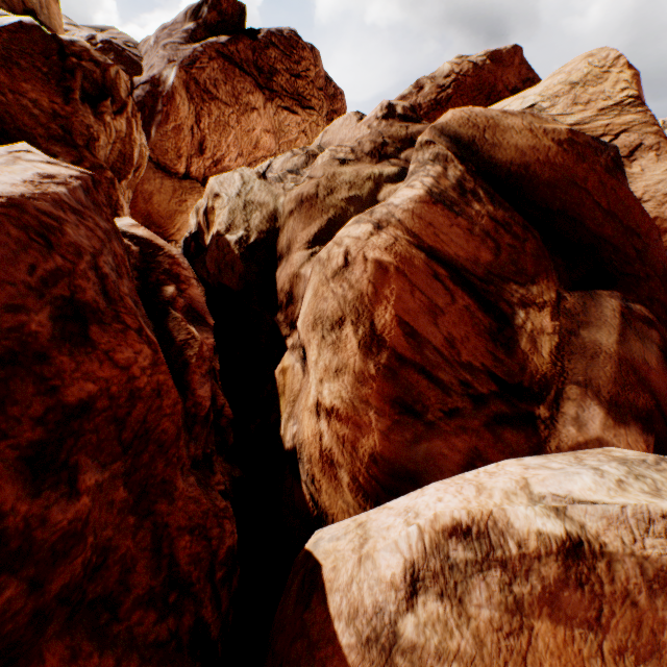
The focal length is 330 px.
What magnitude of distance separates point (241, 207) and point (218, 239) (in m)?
1.21

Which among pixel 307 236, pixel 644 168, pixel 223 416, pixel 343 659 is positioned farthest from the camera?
pixel 644 168

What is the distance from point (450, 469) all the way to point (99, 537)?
4.45m

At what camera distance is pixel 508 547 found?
106 inches

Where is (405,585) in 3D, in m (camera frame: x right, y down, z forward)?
(0.61, 2.13, 2.82)

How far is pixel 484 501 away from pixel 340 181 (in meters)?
8.11

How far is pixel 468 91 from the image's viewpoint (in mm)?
48469

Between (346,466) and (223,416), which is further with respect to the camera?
(223,416)

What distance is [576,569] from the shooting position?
8.41ft

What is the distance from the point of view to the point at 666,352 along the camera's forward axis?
6.39 m

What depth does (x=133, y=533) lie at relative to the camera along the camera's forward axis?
3.24m

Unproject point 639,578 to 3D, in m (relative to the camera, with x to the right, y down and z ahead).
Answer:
(2.21, 1.77, 2.41)

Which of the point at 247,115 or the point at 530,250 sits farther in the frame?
the point at 247,115

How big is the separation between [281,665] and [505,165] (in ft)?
29.3

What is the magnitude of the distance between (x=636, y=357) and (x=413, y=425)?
4.45 metres

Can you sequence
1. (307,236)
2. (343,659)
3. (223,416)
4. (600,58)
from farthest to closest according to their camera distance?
(600,58)
(307,236)
(223,416)
(343,659)

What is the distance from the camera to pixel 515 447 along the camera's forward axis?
563 centimetres

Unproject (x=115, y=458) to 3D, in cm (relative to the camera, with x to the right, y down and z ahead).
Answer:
(-196, 112, 300)

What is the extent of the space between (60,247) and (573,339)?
7.54 meters

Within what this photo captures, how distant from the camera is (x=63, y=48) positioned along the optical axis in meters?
8.31

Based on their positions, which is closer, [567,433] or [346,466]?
[346,466]

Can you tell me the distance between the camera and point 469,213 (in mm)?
7059

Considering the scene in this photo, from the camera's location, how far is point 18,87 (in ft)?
23.8
